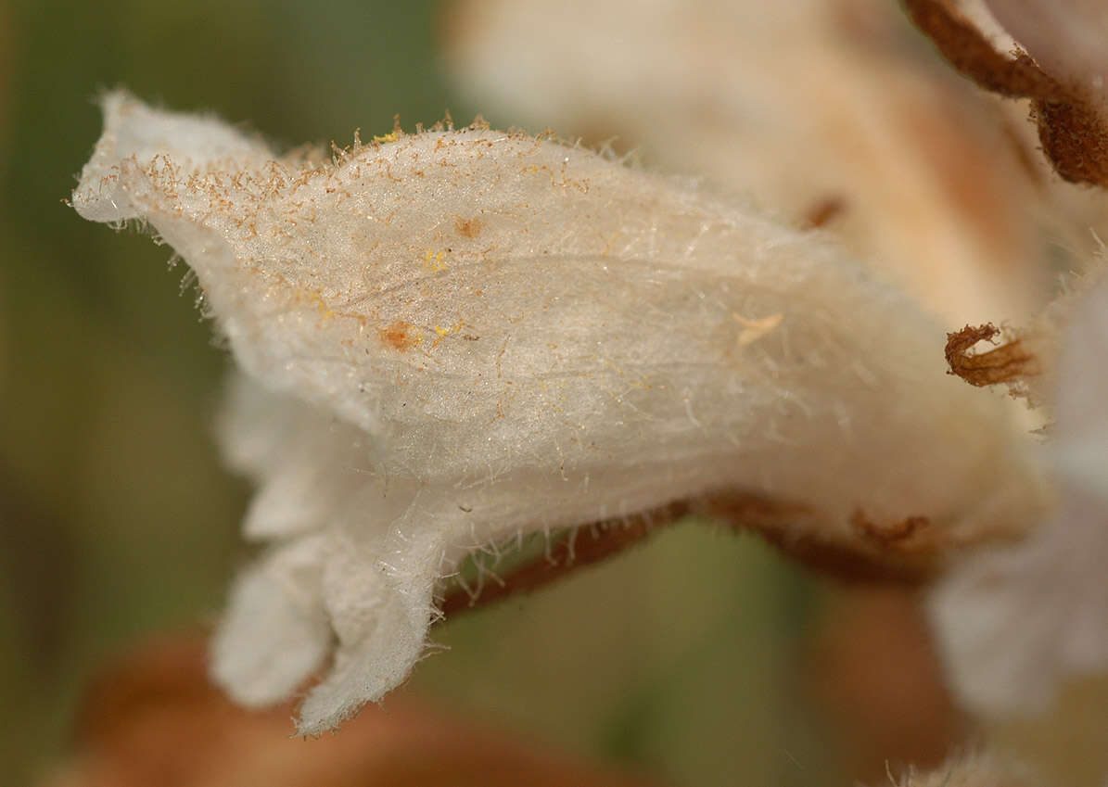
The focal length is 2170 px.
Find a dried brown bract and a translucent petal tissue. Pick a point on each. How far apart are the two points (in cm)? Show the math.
Dried brown bract: at (990, 361), depth ≈ 3.7 cm
Translucent petal tissue: at (526, 372), depth ≈ 3.7 cm
Gap across the image ≈ 0.8 cm
Depth gap = 3.7 - 3.7 = 0.0 cm
Distance = sqrt(gap across the image^2 + depth gap^2) = sqrt(0.8^2 + 0.0^2) = 0.8 cm
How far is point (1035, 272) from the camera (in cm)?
5.1
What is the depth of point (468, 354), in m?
0.04
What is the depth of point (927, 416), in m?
0.04
